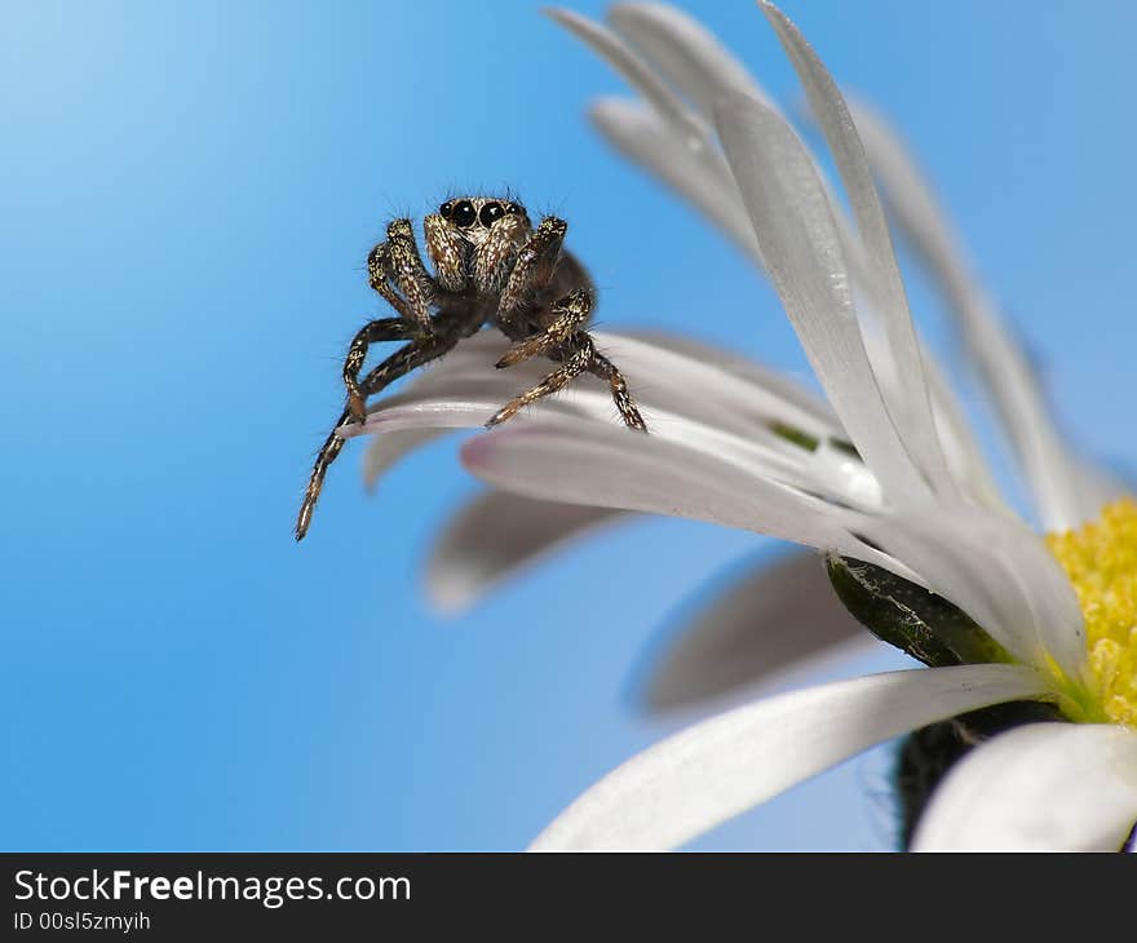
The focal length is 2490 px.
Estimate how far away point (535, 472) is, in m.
0.040
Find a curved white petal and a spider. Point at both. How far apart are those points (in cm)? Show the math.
Curved white petal: pixel (669, 408), depth ≈ 5.5 cm
Spider: pixel (472, 302), depth ≈ 5.2 cm
Difference in the image plane ≈ 0.5 cm
Depth difference = 5.5 − 5.2 = 0.3 cm
Total distance = √(difference in the image plane² + depth difference²) = √(0.5² + 0.3²) = 0.6 cm
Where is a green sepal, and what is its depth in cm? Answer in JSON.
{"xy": [911, 615], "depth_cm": 4.6}
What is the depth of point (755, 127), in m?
0.044
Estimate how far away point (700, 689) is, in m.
0.065
